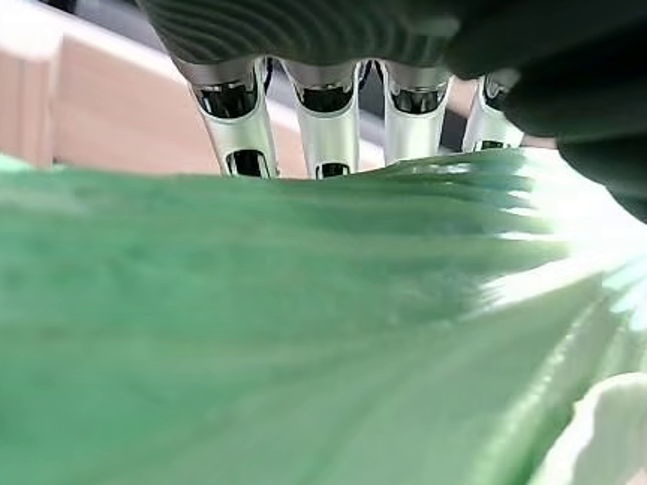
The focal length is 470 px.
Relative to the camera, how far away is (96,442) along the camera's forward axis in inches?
3.15

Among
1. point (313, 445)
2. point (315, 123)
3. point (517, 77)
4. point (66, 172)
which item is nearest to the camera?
point (517, 77)

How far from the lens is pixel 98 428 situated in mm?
81

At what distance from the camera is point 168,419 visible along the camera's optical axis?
0.271ft

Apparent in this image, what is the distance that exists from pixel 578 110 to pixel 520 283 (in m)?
0.058

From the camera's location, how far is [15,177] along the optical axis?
0.099 meters

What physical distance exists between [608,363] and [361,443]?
6.2 cm

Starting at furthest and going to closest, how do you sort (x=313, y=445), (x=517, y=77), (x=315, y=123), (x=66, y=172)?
(x=315, y=123), (x=66, y=172), (x=313, y=445), (x=517, y=77)

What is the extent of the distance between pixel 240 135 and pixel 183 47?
3.1 cm

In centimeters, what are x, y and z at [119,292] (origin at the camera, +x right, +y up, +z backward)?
(-4.1, -1.1, -9.9)

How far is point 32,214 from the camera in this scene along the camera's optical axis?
0.102 m

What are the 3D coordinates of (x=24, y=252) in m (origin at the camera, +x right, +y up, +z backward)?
(-0.059, -0.003, -0.101)

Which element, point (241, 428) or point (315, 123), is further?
point (315, 123)

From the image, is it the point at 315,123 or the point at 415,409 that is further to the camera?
the point at 315,123

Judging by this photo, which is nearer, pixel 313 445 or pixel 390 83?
pixel 313 445

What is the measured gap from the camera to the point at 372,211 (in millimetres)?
109

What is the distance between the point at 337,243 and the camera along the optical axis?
10.5 centimetres

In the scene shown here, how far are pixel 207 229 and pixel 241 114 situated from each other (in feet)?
0.102

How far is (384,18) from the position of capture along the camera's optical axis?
74mm

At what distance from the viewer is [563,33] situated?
0.172 ft

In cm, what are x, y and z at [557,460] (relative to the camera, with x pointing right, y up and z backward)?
(4.7, -4.4, -8.6)

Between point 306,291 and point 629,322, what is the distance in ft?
0.255

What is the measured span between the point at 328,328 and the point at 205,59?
0.057 m
